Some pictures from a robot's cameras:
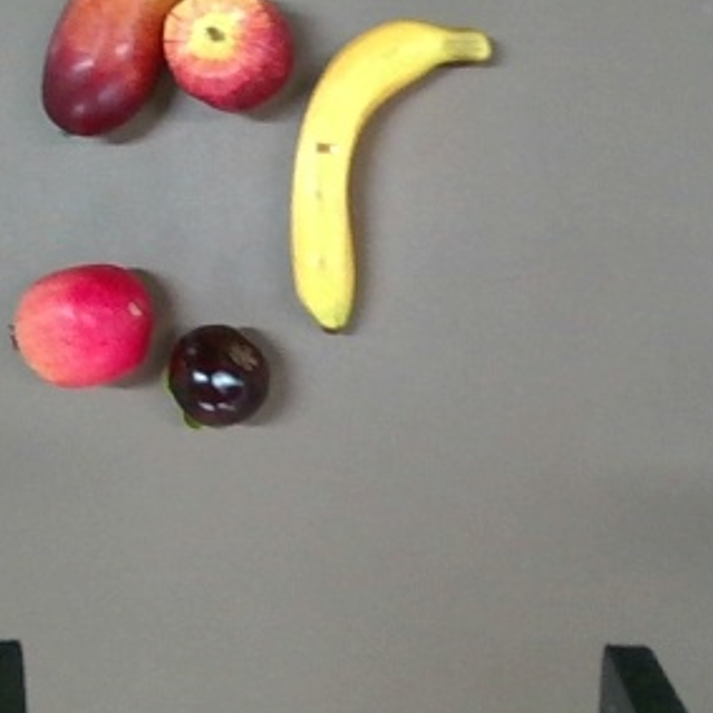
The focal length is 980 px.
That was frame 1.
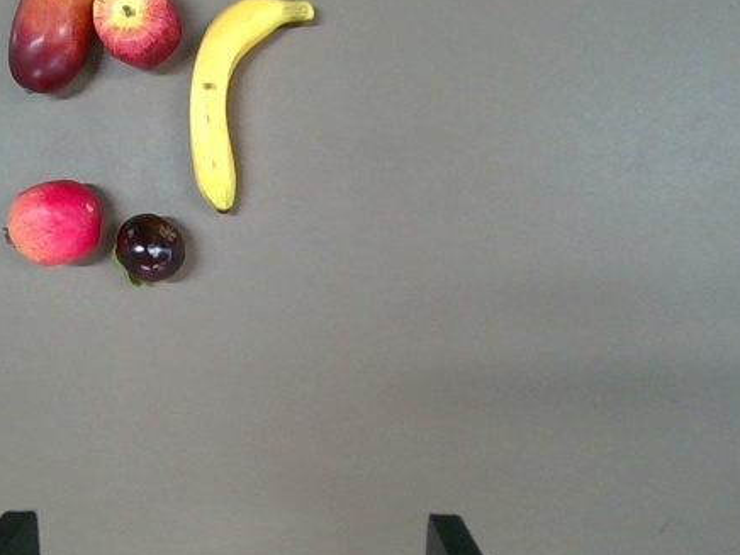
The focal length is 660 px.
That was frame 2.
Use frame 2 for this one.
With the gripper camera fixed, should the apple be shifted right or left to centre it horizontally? right
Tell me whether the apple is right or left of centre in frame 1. left
